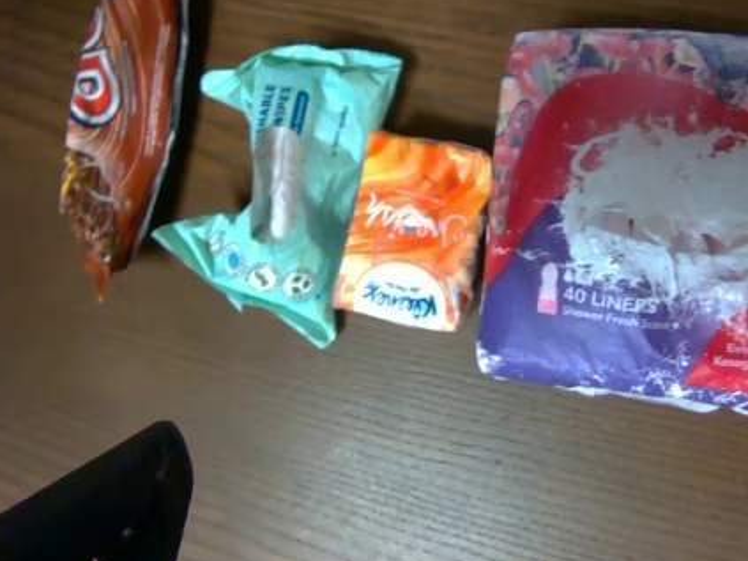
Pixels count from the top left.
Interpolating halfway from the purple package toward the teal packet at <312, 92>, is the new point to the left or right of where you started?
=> left
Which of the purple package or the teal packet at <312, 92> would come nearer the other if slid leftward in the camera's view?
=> the purple package
